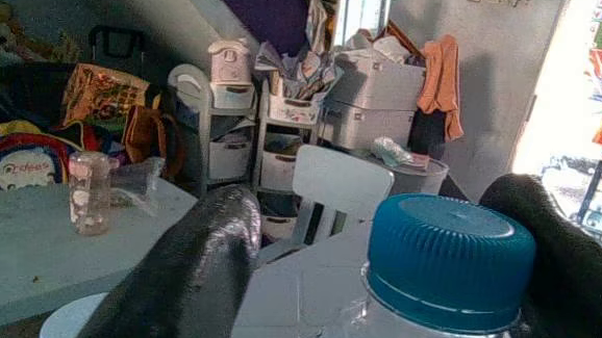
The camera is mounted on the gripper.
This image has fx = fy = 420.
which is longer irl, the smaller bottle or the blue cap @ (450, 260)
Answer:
smaller bottle
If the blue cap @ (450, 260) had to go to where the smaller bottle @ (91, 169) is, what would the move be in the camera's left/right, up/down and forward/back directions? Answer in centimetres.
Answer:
left: 53.4; up: 5.1; forward: 82.7
